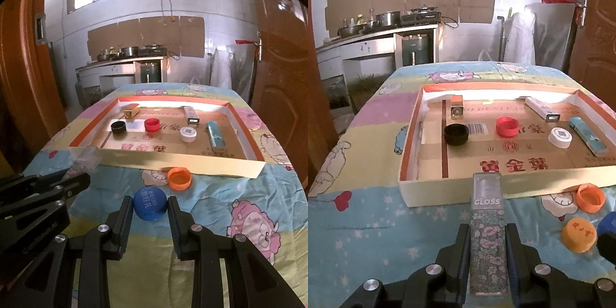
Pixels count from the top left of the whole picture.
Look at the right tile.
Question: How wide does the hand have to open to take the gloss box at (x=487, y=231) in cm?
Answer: 1.9 centimetres.

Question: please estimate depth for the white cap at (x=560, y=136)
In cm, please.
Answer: 24.8 centimetres.

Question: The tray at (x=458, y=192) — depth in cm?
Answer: 17.1 centimetres.

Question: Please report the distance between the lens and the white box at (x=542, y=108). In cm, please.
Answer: 30.5 centimetres.

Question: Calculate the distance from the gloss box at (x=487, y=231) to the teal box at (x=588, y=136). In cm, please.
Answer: 22.2 centimetres.

